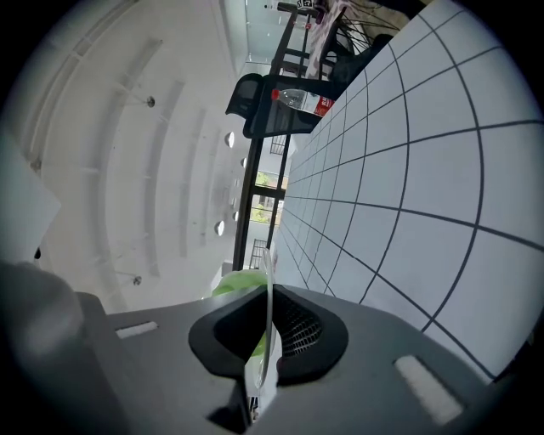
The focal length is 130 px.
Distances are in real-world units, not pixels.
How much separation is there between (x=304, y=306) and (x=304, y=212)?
0.308 meters

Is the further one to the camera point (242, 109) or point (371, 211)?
point (242, 109)

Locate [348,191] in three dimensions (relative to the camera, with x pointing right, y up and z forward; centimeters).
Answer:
(11.6, 4.1, 18.0)

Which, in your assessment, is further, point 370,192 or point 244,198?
point 244,198

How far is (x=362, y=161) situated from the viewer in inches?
5.95

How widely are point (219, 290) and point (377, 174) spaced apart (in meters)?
0.220

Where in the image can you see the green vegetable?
[231,285]

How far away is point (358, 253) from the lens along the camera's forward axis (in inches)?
5.45

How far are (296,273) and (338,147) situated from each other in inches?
12.64

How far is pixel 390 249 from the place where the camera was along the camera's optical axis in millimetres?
96

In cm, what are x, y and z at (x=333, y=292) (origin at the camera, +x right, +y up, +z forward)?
(9.0, -11.1, 16.5)

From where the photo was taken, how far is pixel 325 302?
0.232 feet

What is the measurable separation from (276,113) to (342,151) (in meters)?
0.596

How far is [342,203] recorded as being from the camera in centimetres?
19.1

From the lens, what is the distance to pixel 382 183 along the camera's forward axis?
0.384ft

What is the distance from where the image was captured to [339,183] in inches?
8.10

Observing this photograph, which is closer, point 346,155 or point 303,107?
point 346,155

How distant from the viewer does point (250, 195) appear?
81.9 centimetres
